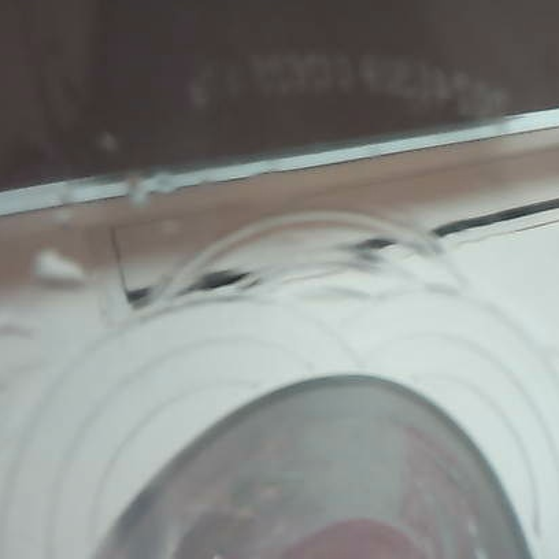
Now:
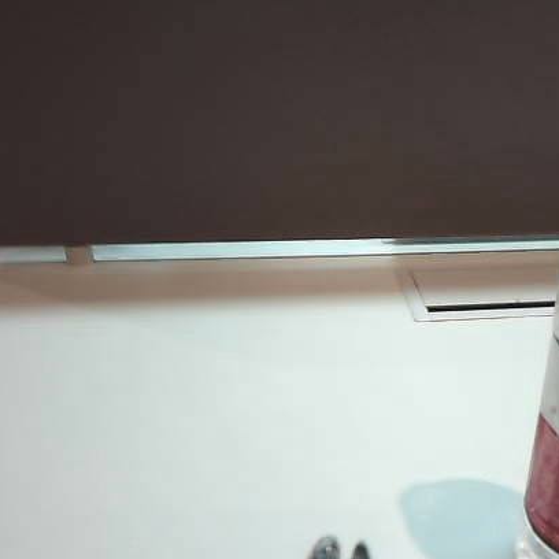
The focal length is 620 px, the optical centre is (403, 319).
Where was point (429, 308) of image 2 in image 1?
[132, 295]
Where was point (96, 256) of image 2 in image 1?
out of view
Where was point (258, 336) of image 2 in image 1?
out of view
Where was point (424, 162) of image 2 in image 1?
[92, 52]
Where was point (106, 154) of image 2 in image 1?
out of view
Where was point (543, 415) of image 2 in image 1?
out of view
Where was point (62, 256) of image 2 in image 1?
out of view
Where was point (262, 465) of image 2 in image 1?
out of view
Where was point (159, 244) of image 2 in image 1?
out of view
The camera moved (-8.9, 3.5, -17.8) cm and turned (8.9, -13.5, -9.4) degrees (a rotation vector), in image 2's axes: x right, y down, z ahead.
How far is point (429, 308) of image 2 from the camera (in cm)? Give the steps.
In image 1: (132, 295)
Lens distortion: small
Corrected for the turn = (132, 295) rotated by (-8.9, 13.5, 9.4) degrees = (291, 360)
Parallax in x = 291 − 429 = -138 px
Pixels from centre = 291 − 403 = -112 px
Depth = (focal length × move right − pixels from centre × move ahead) ÷ parallax = (620 × (-8.9) − (-112) × (-17.8)) ÷ (-138) = (-5518 − 1993.6) ÷ (-138) = -7511.6 ÷ (-138) = 54.4 cm
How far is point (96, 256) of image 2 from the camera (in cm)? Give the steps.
In image 1: out of view, so can't triangulate
Depth by eye ≈ 62.2 cm
